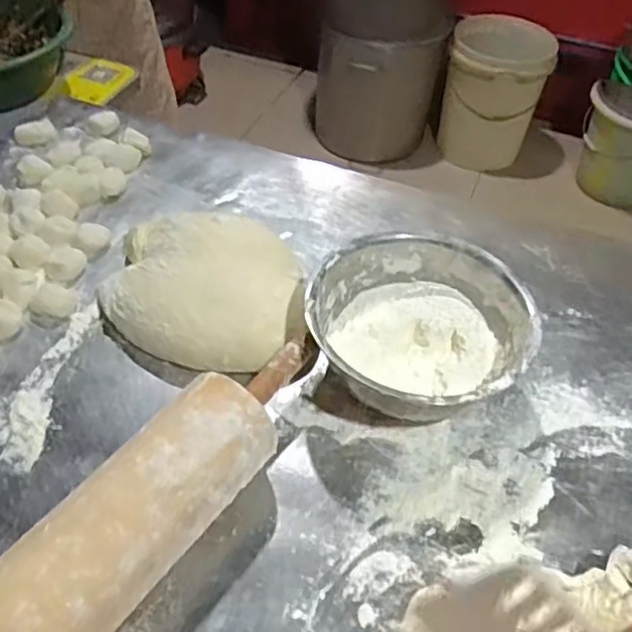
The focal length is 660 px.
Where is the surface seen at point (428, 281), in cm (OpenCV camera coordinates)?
(10.3, -3.2, 61.3)

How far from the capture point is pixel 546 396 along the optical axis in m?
0.577

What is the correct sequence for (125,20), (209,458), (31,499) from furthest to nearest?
(125,20) > (31,499) > (209,458)

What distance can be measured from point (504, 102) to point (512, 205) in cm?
31.0

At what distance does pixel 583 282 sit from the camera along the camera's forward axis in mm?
655

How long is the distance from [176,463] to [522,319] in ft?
0.957

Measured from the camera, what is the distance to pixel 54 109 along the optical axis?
0.736 m

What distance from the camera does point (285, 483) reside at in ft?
1.684

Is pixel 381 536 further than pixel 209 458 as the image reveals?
Yes

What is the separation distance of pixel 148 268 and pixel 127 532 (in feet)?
0.833

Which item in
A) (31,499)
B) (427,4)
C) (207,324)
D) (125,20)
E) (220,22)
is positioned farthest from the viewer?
(220,22)

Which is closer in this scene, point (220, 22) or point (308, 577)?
point (308, 577)

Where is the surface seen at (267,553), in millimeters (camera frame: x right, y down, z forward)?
(-35, 171, 478)

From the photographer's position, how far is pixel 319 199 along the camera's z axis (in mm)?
716

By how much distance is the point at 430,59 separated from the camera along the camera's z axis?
5.028 feet

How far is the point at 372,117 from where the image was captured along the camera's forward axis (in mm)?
1595

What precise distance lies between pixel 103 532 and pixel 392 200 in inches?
18.20

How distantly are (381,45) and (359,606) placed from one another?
128.2 cm

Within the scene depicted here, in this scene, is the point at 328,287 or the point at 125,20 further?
the point at 125,20

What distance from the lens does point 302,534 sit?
48.9cm

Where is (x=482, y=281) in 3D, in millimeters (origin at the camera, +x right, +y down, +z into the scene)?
(146, -30, 581)

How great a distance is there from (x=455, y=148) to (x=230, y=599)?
1.464 m

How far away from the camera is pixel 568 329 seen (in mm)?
623
